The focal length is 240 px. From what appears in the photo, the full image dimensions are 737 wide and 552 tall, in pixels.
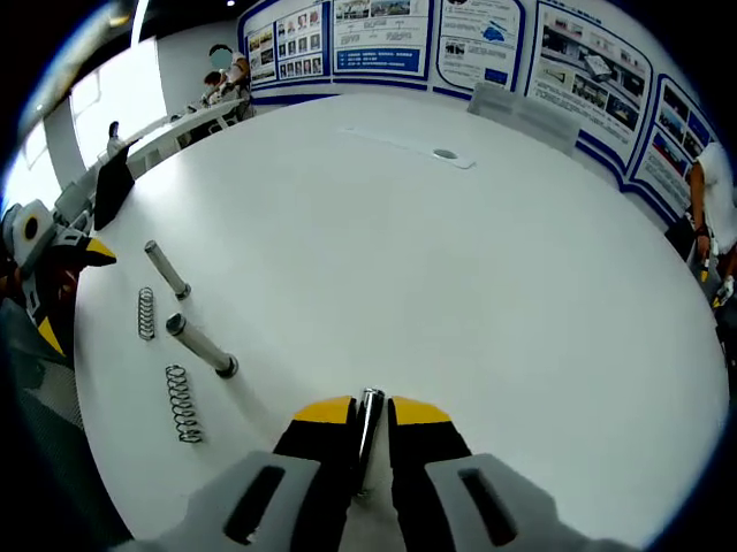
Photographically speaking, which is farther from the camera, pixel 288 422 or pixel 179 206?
pixel 179 206

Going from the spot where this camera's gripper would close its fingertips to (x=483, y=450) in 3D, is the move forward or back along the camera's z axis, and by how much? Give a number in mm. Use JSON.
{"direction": "back", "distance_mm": 24}

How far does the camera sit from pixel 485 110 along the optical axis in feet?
2.16

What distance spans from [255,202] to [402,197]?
0.17m

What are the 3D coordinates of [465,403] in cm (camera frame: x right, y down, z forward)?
(5.3, 6.8, 12.0)

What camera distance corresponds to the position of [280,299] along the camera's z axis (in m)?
0.16

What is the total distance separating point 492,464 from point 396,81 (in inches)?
98.71

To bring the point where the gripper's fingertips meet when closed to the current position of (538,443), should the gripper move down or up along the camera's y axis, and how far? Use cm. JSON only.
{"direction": "down", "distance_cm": 3.5}

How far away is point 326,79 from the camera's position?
200.3 cm

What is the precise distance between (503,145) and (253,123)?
0.66 m

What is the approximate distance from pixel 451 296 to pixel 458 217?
10.1 centimetres

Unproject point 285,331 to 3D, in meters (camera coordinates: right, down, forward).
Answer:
(-0.056, 0.030, 0.147)

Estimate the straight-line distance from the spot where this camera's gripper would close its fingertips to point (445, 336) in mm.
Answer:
56

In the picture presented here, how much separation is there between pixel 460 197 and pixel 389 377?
0.22m

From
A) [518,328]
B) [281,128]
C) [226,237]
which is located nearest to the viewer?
[518,328]

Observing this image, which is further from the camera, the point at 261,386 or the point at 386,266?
the point at 386,266

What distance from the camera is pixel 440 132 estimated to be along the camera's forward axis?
0.43 metres

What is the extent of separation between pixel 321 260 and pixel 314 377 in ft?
0.30

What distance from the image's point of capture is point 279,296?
0.538 feet

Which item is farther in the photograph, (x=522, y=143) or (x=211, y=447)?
(x=522, y=143)

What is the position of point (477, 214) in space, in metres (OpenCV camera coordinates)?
(0.111, -0.075, 0.235)

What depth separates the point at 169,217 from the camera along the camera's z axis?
236mm

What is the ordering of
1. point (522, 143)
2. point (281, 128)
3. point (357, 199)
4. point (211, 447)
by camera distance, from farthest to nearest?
point (522, 143)
point (281, 128)
point (357, 199)
point (211, 447)

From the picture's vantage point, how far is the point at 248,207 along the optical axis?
0.24m

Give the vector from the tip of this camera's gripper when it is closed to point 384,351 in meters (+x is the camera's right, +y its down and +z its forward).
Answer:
(0.003, -0.022, 0.016)

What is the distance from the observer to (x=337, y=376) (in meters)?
0.13

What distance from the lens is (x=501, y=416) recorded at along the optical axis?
11.3 centimetres
